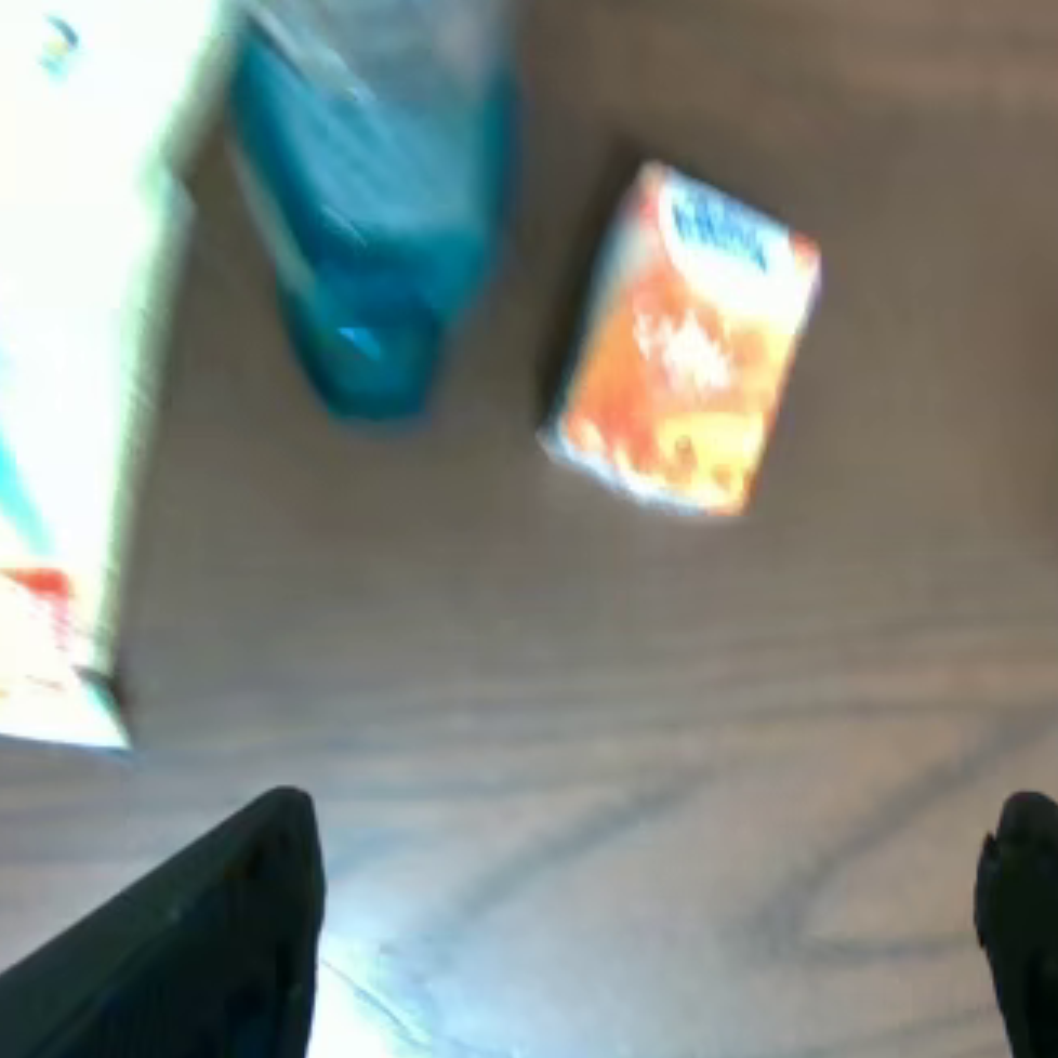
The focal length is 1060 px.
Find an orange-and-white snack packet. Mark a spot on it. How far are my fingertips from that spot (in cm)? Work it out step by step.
Where the fingertips would meet: pixel (637, 851), depth ≈ 9.5 cm
Orange-and-white snack packet: pixel (709, 270), depth ≈ 27.0 cm
Forward = object depth - fingertip depth = 27.0 - 9.5 = 17.5 cm
Right of the fingertips ≈ 1.7 cm
Down from the fingertips ≈ -8.7 cm
Distance = √(forward² + right² + down²) = √(17.5² + 1.7² + (-8.7)²) = 19.6 cm
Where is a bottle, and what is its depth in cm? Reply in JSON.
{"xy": [374, 86], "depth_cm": 14.2}
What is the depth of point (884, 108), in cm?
31.9
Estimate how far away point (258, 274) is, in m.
0.267
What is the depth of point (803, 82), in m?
0.313
